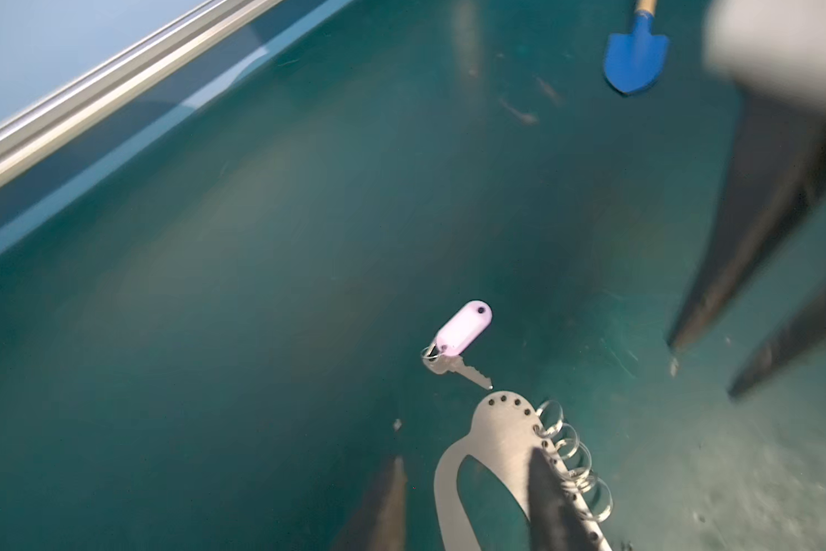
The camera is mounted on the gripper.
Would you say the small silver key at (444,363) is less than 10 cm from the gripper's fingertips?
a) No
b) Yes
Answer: a) No
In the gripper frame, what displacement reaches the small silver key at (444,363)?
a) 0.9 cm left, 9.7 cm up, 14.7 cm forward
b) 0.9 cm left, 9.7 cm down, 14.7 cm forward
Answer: b) 0.9 cm left, 9.7 cm down, 14.7 cm forward
